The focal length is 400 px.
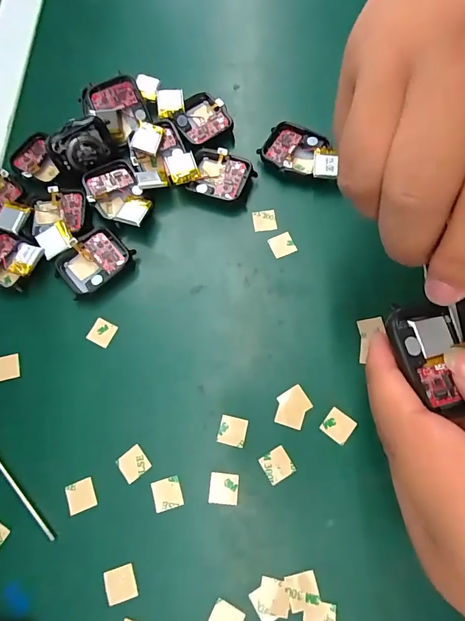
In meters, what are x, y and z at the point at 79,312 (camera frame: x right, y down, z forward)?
(-0.098, 0.001, 0.254)

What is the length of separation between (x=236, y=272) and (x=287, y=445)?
0.363 feet

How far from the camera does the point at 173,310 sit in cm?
25.1

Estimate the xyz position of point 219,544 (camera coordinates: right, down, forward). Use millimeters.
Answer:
(-7, 122, 206)

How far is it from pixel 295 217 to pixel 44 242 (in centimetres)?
16.7

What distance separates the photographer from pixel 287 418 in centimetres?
22.5

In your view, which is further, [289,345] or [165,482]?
[289,345]

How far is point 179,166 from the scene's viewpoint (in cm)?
27.0

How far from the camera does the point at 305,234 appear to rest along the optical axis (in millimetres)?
263

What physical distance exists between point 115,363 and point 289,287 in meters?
0.118

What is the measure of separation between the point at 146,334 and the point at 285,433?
0.338 ft

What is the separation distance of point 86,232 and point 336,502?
0.224 metres

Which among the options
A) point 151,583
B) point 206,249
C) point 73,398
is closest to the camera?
point 151,583

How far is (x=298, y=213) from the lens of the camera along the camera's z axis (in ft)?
0.886

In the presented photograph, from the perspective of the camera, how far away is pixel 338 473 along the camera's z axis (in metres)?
0.213

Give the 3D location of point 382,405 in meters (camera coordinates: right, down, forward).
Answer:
(0.053, 0.034, 0.141)

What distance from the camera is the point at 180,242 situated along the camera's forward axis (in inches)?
10.74

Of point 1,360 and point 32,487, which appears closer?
point 32,487

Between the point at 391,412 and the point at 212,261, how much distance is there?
6.29 inches

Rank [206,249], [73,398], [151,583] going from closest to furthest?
[151,583], [73,398], [206,249]

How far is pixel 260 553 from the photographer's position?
0.203 meters

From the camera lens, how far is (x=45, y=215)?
0.276 metres

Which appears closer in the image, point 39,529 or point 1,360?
point 39,529
